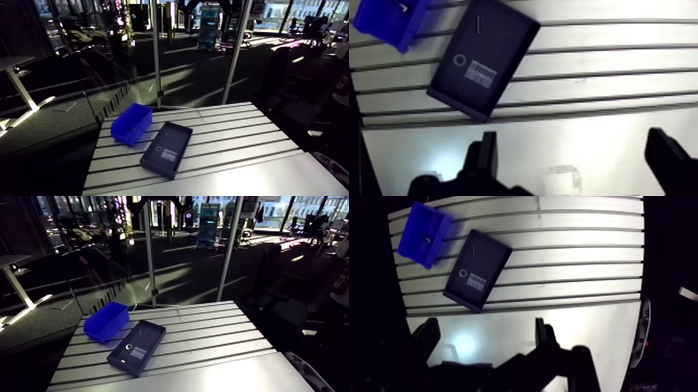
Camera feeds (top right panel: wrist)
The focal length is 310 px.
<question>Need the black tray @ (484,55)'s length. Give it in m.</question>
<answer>0.210 meters end to end.</answer>
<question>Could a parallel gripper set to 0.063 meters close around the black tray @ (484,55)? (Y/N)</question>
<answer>N</answer>
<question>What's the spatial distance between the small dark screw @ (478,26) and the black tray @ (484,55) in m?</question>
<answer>About 0.056 meters apart.</answer>
